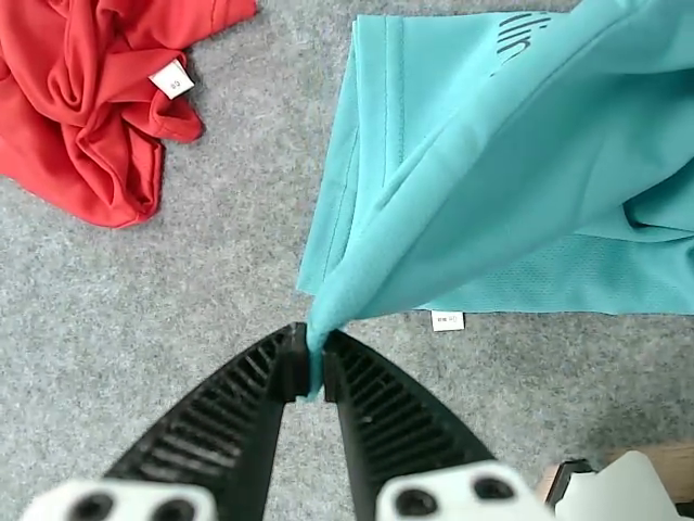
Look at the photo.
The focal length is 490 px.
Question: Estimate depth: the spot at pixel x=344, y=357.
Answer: 114 mm.

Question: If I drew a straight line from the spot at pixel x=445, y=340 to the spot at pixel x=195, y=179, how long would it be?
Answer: 153 mm.

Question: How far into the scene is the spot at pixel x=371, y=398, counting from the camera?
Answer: 100 mm.

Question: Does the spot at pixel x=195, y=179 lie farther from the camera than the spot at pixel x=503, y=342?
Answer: Yes.

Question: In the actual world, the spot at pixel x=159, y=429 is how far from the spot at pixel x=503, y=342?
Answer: 167 mm.

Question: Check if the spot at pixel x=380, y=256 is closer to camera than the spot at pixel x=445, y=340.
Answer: Yes.

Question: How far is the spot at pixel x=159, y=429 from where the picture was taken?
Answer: 91 mm.

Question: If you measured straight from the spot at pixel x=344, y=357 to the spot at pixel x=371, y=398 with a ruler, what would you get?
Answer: 16 mm.

